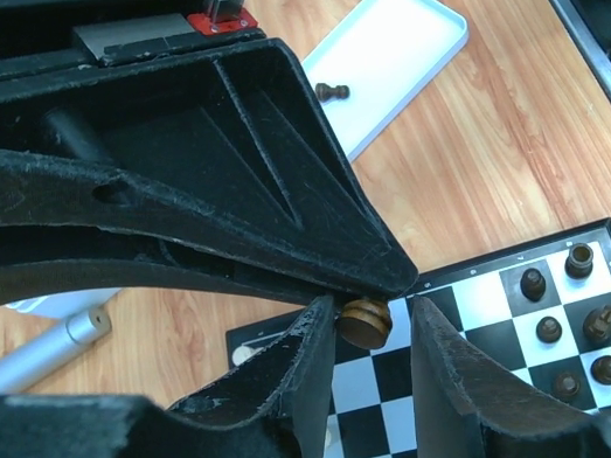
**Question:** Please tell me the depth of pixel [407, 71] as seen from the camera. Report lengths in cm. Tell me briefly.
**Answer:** Pixel [407, 71] sits 41.3 centimeters from the camera.

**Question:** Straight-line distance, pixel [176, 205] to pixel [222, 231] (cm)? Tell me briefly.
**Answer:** Between pixel [176, 205] and pixel [222, 231], the distance is 1.3 centimeters.

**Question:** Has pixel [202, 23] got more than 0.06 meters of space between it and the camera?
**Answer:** yep

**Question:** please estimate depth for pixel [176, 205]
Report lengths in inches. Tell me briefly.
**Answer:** The camera sees pixel [176, 205] at a depth of 4.7 inches.

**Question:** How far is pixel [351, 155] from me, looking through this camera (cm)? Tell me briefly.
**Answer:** The camera is separated from pixel [351, 155] by 40.4 centimeters.

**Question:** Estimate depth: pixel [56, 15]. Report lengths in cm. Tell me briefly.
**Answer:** Looking through the camera, pixel [56, 15] is about 12.2 centimeters away.

